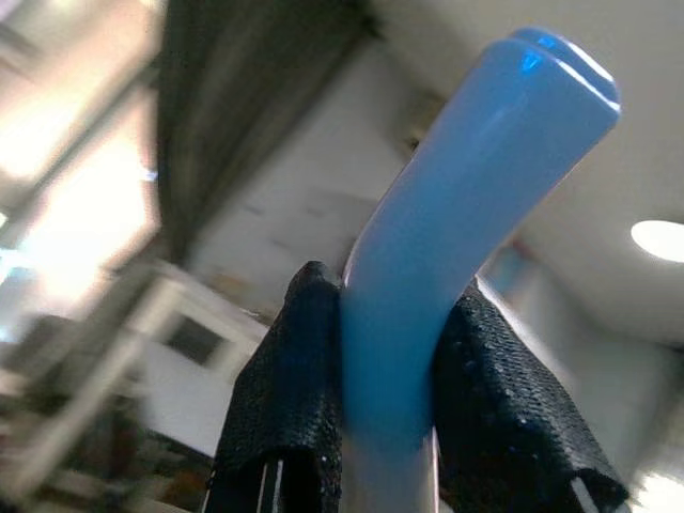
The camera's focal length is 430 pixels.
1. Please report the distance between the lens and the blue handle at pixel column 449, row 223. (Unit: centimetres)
Approx. 6.8 centimeters.
